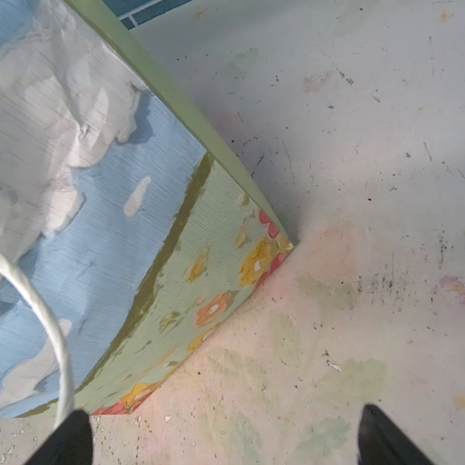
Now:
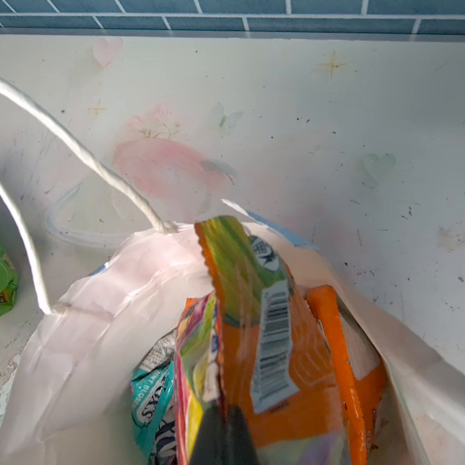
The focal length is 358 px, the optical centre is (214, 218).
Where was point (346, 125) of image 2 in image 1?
[215, 46]
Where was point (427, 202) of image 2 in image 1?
[289, 66]
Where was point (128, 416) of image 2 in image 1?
hidden
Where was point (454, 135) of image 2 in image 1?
[300, 12]
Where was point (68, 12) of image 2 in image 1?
hidden
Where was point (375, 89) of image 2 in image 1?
[233, 13]
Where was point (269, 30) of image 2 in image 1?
[152, 17]
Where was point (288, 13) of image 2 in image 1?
out of view
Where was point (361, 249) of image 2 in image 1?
[243, 124]
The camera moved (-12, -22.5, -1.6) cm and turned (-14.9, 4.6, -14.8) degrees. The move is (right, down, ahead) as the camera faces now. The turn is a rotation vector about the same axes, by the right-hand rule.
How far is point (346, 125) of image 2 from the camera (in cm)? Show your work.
Match in image 1: (215, 46)
Lens distortion: small, but non-square pixels can throw off triangulation
Estimated depth ≈ 42.6 cm
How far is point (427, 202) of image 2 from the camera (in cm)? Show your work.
Match in image 1: (289, 66)
Lens distortion: small, but non-square pixels can throw off triangulation
Estimated depth ≈ 38.4 cm
